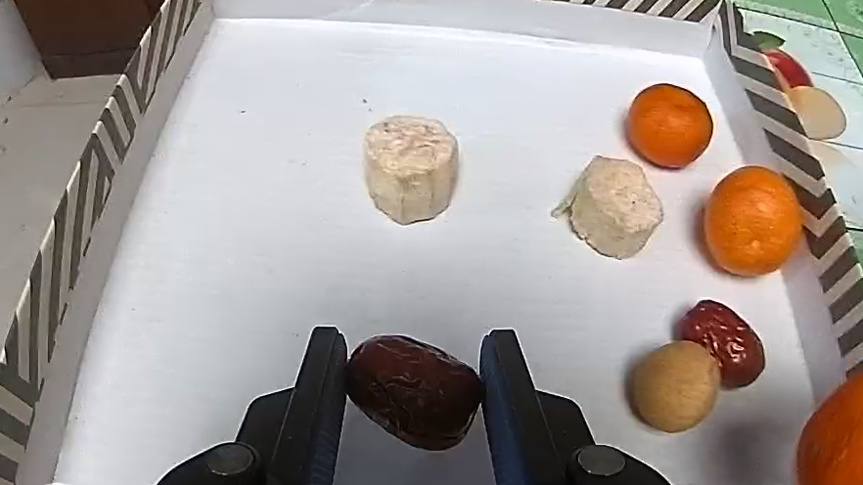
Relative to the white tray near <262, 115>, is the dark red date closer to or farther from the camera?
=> closer
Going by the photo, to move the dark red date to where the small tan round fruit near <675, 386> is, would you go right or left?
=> right
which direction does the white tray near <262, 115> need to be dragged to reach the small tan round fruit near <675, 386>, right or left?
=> right
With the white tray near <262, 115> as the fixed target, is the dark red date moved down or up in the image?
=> up
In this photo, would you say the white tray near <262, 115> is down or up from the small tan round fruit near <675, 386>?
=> up
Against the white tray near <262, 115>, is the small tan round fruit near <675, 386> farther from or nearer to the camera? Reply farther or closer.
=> closer
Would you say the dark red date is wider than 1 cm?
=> Yes.
